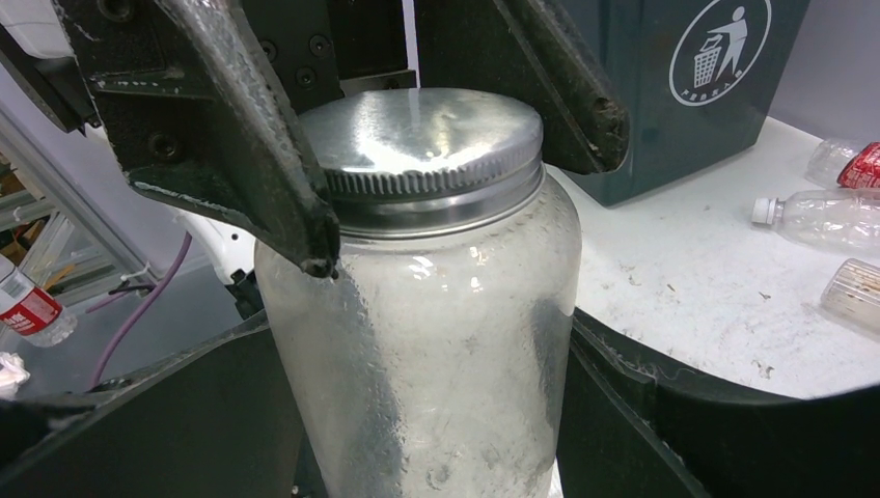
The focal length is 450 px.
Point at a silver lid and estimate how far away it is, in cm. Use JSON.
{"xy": [429, 150], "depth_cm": 7.0}
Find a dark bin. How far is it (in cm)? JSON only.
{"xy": [691, 54], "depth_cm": 49.7}
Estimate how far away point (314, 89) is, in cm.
13.3
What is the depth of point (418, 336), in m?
0.075
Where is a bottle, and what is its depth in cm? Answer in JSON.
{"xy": [422, 341], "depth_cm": 7.5}
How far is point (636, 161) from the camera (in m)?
0.581
